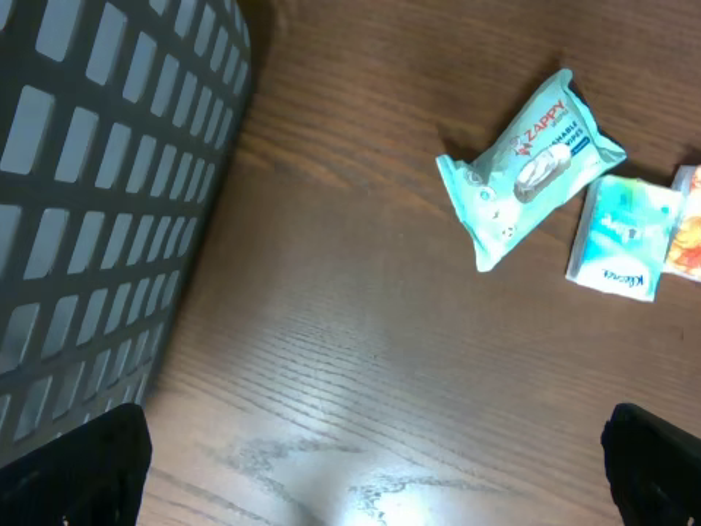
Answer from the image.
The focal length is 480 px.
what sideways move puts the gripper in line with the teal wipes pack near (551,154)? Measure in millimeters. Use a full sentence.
The side-to-side move that centers the gripper on the teal wipes pack near (551,154) is 112 millimeters right.

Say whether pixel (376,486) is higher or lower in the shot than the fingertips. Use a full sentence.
In the shot, pixel (376,486) appears lower than the fingertips.

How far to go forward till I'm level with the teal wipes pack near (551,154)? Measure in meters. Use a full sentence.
The forward offset of the teal wipes pack near (551,154) from the gripper's fingertips along the gripper's pointing direction is 0.226 meters.

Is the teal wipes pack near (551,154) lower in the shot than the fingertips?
No.

